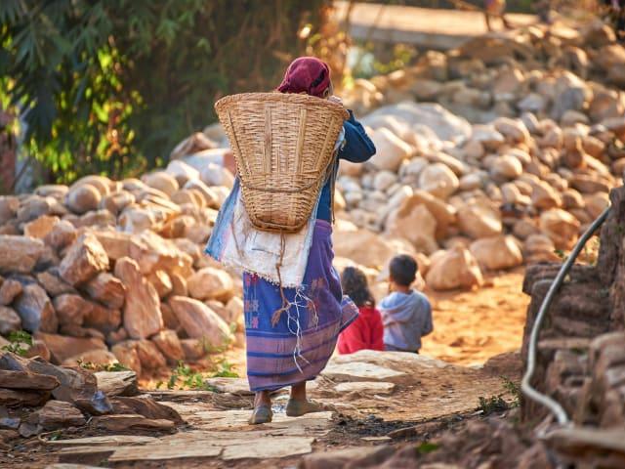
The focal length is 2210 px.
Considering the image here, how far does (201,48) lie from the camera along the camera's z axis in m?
25.9

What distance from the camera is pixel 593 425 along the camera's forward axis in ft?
18.0

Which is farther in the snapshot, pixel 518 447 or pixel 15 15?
pixel 15 15

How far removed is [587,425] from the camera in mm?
5521

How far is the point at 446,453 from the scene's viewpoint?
606 centimetres

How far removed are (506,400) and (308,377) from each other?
1.07 m

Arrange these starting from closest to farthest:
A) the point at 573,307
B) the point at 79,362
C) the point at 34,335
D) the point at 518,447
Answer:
the point at 518,447 < the point at 573,307 < the point at 79,362 < the point at 34,335

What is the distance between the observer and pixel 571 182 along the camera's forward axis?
24.7 meters

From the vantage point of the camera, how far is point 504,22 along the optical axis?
32491 mm

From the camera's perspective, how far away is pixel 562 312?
7435 mm

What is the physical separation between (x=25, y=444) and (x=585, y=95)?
20946mm

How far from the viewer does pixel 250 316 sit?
9.24 m

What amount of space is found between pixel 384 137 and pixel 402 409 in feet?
43.7

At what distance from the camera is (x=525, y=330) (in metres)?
7.69

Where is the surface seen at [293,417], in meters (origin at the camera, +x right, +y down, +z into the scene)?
(-0.08, 0.79, 9.50)

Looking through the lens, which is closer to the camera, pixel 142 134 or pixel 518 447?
pixel 518 447

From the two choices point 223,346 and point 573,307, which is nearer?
point 573,307

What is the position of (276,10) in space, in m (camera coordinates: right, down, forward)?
(-0.42, -2.64, 25.94)

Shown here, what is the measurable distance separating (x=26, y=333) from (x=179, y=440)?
5.56 meters

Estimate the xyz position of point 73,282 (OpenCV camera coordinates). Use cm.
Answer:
(-162, 33, 1501)

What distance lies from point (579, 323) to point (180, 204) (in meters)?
11.5

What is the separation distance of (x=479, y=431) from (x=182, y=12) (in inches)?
723

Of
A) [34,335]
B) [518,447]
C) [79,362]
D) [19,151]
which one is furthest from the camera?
[19,151]
